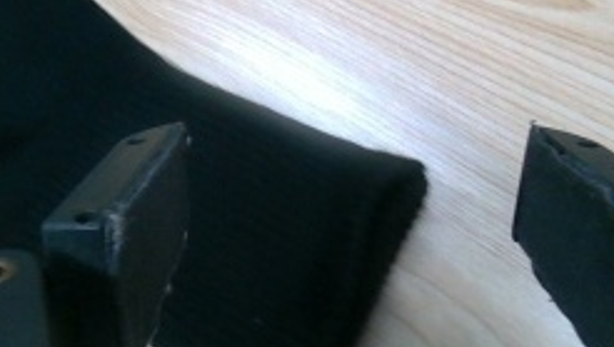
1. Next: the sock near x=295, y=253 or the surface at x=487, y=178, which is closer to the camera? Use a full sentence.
Of the surface at x=487, y=178 and the sock near x=295, y=253, the one nearer the lens is the sock near x=295, y=253.
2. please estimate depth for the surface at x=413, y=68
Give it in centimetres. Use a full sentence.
The z-distance from the camera to the surface at x=413, y=68 is 17.8 cm.
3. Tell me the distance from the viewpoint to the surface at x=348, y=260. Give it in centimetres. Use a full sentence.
Along the camera's viewing axis, the surface at x=348, y=260 is 12.5 cm out.
